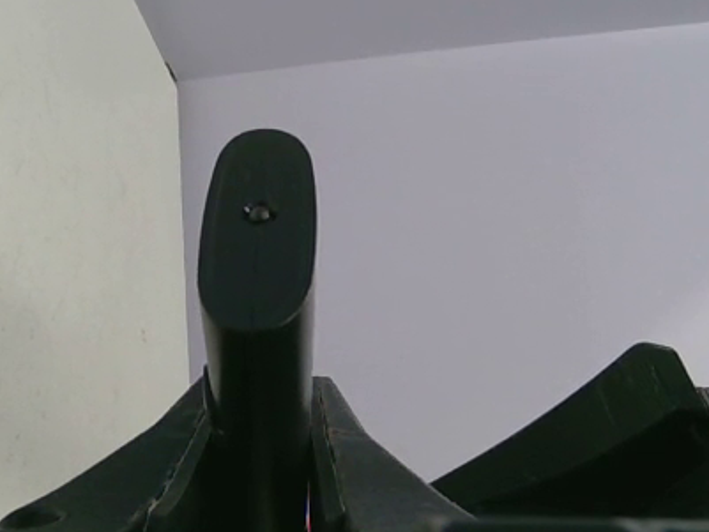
Does pixel (587, 354) lie beyond 60 cm of the camera? (yes/no) Yes
Depth of pixel (32, 163) from the viewer (centimetres)? Roughly is fine. 45 cm
Compared with pixel (644, 389), is pixel (628, 287) closer to the camera? (yes/no) No
